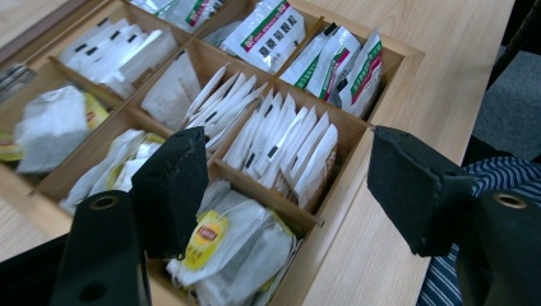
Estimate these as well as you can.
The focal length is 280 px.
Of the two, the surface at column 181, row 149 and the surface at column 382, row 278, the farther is the surface at column 382, row 278.
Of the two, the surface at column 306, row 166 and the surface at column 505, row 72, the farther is the surface at column 505, row 72.
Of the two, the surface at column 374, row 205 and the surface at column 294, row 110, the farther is the surface at column 374, row 205.
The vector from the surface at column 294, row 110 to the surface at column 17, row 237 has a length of 8.9 inches.
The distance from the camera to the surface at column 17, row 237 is 8.2 inches.
